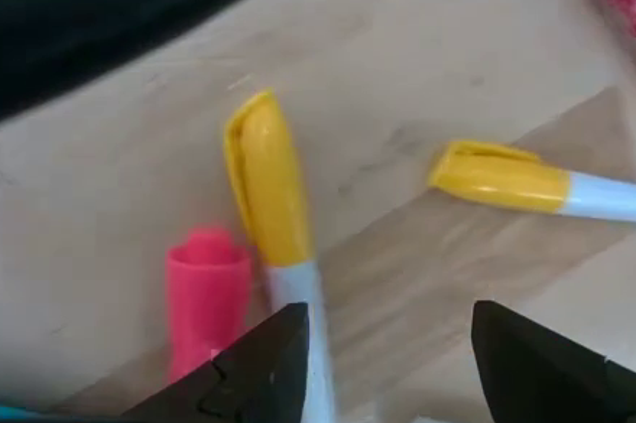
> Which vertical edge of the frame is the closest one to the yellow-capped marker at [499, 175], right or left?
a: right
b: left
a
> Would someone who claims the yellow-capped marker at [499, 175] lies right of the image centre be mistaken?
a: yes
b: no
b
